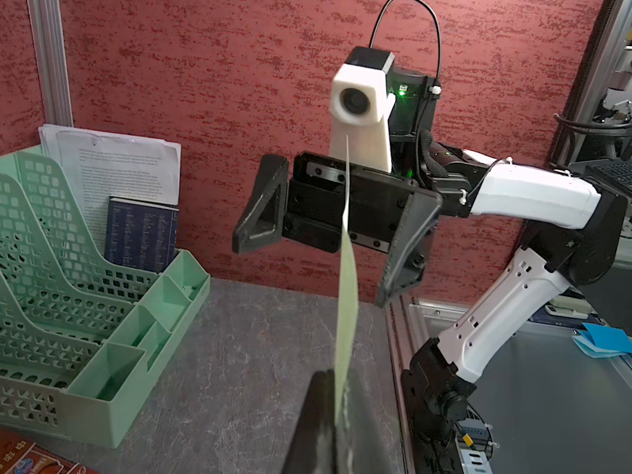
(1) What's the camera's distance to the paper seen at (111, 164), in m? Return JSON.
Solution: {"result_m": 0.692}
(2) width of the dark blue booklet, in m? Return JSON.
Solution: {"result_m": 0.130}
